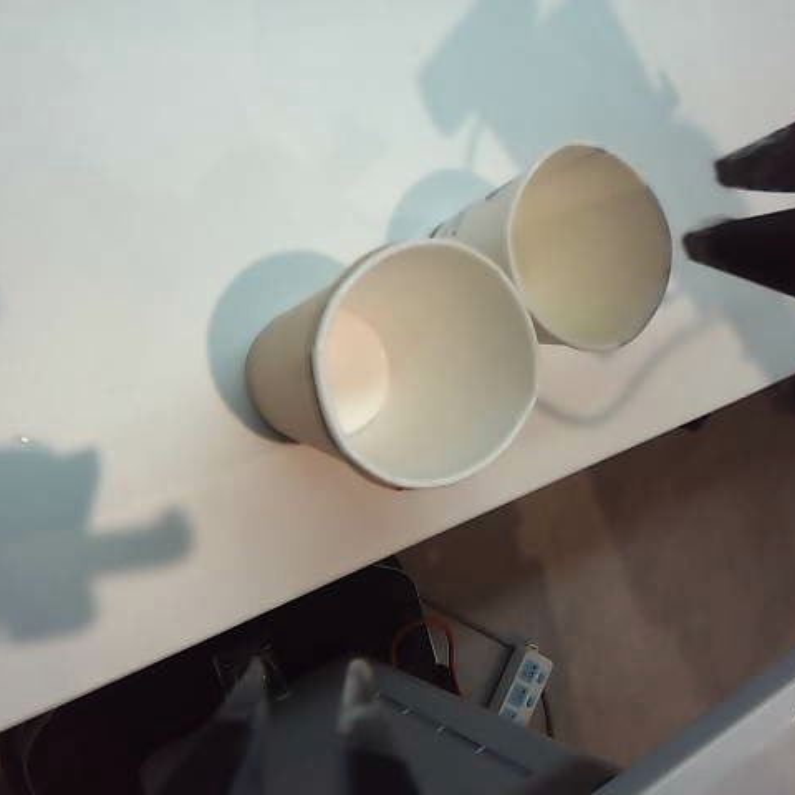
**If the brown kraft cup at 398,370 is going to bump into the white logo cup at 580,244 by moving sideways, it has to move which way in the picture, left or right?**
right

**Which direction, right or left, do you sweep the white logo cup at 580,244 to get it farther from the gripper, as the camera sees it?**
right

